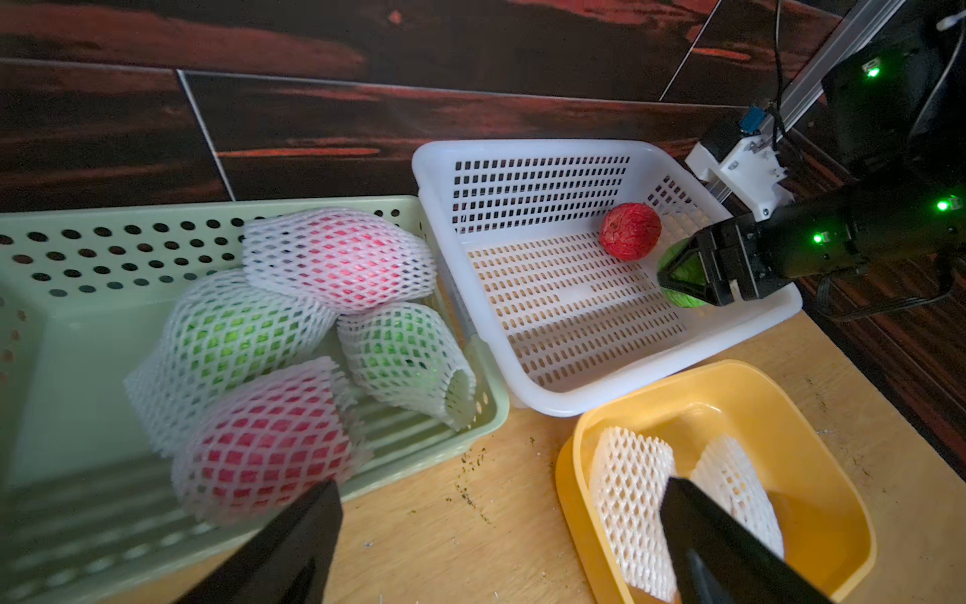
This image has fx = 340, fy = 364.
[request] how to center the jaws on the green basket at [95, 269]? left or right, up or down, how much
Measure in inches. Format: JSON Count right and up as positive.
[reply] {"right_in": -11.0, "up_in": 0.1}
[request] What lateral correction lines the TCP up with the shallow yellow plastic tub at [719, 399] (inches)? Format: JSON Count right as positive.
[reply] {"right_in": 9.0}
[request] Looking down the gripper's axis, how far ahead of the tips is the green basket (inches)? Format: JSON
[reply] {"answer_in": 6.3}
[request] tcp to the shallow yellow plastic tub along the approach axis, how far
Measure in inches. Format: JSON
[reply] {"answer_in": 8.1}
